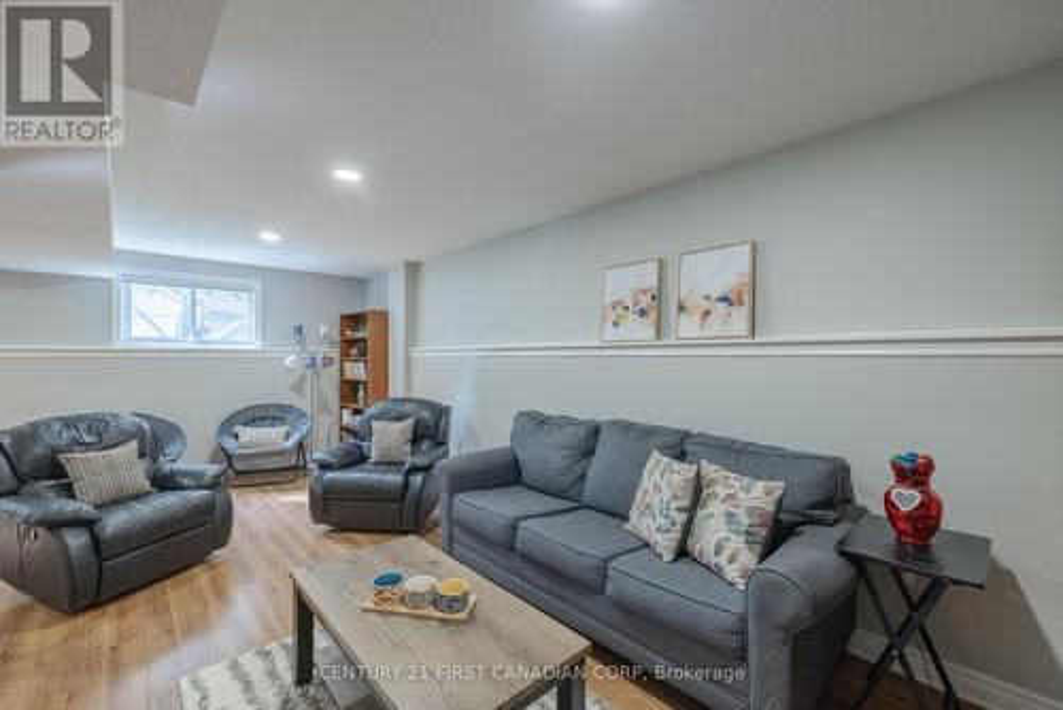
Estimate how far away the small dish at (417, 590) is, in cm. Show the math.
Endpoints: (401, 590), (435, 590)
Actual size ~ 11.6 cm
Size in the image = 435 - 401 = 34 px
Focal length ~ 480 px
Distance from the camera = focal length * actual size / size in the image = 480 * 11.6 / 34 = 163.8 cm
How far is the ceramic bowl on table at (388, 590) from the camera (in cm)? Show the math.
Endpoints: (388, 571), (388, 605)
Actual size ~ 12.2 cm
Size in the image = 605 - 571 = 34 px
Distance from the camera = focal length * actual size / size in the image = 480 * 12.2 / 34 = 172.2 cm
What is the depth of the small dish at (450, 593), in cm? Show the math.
Endpoints: (452, 577), (452, 614)
Actual size ~ 12.4 cm
Size in the image = 614 - 577 = 37 px
Distance from the camera = focal length * actual size / size in the image = 480 * 12.4 / 37 = 160.9 cm
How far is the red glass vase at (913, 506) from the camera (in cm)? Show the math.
Endpoints: (903, 452), (923, 549)
Actual size ~ 33.8 cm
Size in the image = sqrt((923 - 903)**2 + (549 - 452)**2) = 99 px
Distance from the camera = focal length * actual size / size in the image = 480 * 33.8 / 99 = 163.9 cm
